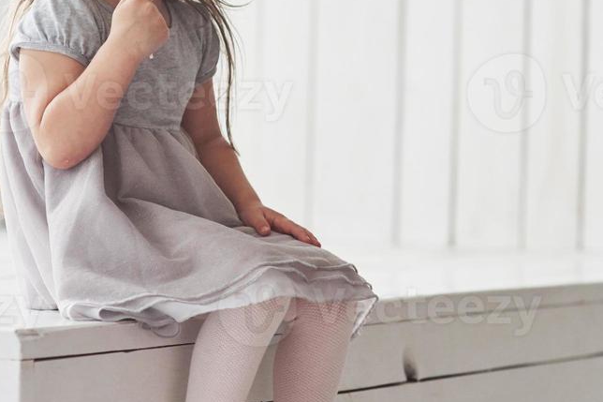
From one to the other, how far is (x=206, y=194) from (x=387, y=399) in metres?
0.33

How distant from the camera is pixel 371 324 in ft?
5.46

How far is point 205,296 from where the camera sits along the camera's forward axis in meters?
1.41

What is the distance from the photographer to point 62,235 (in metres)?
1.44

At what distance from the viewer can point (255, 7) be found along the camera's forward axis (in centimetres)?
289

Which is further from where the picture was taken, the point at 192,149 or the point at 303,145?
the point at 303,145

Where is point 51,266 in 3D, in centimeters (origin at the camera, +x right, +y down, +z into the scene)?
(-25, 7, 149)

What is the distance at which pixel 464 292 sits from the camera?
1768 millimetres

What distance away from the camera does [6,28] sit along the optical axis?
167 cm

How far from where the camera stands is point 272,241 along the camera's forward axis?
1.51 m

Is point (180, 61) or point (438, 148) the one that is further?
point (438, 148)

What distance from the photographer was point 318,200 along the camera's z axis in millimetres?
2843

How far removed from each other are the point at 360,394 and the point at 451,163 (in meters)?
1.09

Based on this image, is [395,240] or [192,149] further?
[395,240]

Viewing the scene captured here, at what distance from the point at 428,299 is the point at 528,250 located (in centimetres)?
88

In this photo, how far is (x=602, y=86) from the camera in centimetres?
256

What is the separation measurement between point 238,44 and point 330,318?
0.38 meters

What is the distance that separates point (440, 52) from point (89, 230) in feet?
4.53

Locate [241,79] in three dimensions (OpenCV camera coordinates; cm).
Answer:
(-12, -24, 291)

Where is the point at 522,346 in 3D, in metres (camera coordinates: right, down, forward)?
(0.28, 0.18, 1.86)

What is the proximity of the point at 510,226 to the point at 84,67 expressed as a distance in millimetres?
1310
